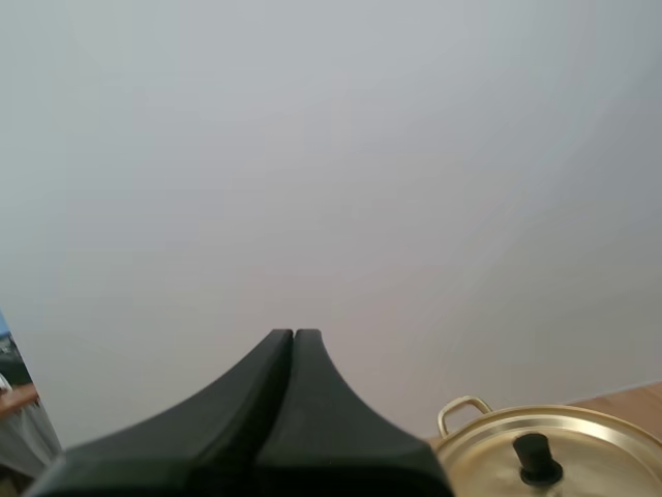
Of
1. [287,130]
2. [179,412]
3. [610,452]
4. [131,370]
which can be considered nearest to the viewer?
[179,412]

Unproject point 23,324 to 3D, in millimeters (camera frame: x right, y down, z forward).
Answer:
(-407, 106, 519)

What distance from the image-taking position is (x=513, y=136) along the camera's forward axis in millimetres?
440

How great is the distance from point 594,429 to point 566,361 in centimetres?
20.2

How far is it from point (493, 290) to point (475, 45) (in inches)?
10.70

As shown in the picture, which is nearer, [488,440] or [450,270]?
[488,440]

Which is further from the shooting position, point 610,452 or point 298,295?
point 298,295

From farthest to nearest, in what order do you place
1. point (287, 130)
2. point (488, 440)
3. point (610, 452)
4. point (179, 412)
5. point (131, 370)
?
point (131, 370) → point (287, 130) → point (488, 440) → point (610, 452) → point (179, 412)

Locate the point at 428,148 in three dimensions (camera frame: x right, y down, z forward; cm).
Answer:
(10.3, -10.5, 44.9)

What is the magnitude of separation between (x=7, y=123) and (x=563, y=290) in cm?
68.4

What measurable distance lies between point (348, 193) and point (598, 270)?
297 millimetres

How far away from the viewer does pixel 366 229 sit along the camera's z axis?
46.8cm

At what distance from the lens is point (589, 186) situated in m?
0.441

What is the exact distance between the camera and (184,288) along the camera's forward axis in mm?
497

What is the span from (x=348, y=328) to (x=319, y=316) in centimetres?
3.8

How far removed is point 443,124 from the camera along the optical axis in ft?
1.456

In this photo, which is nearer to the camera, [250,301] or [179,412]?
[179,412]

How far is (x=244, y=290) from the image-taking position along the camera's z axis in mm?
492

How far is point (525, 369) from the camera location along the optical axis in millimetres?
475

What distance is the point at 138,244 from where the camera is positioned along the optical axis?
1.616ft

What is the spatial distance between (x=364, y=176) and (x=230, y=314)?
0.234 m

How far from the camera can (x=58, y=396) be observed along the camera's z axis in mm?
530

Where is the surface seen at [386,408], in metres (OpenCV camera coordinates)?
(0.062, 0.205, 0.498)
